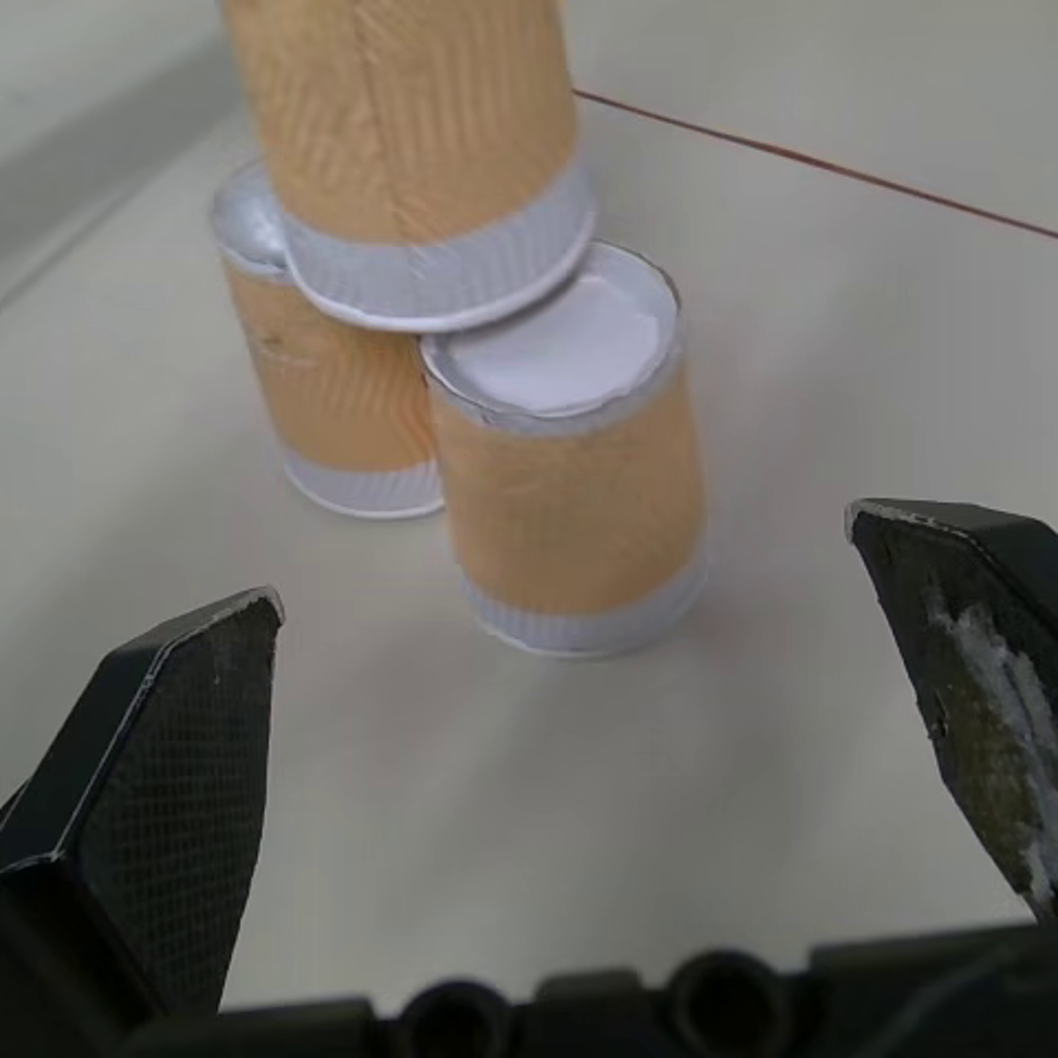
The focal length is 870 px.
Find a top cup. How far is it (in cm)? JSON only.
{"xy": [419, 133], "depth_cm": 14.7}
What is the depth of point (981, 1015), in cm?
4.4
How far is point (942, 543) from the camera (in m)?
0.081
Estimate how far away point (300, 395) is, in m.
0.219
